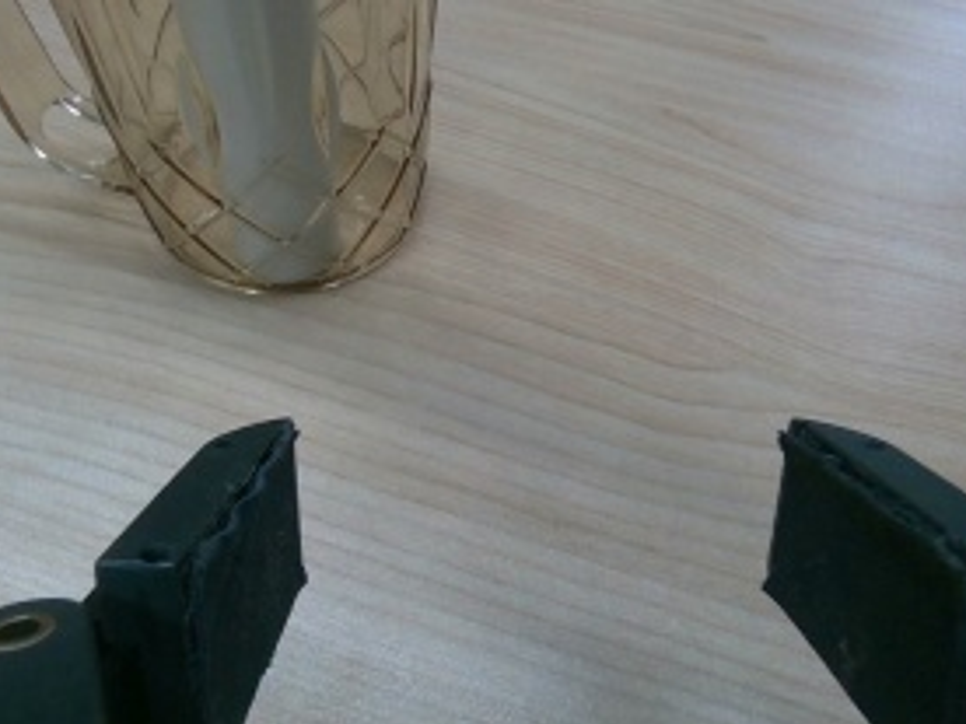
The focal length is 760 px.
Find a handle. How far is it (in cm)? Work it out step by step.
Pixel: (33, 92)
Opposite edges: (7, 115), (57, 77)
Apparent size = √((57 − 7)² + (115 − 77)²) = 63 px
Real size ≈ 1.5 cm
Distance from the camera = focal length × real size ÷ apparent size = 760 × 1.5 ÷ 63 = 18.1 cm
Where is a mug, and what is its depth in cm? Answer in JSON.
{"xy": [257, 99], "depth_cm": 14.3}
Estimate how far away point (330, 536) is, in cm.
14.7
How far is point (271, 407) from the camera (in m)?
0.16
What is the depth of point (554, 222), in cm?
20.0
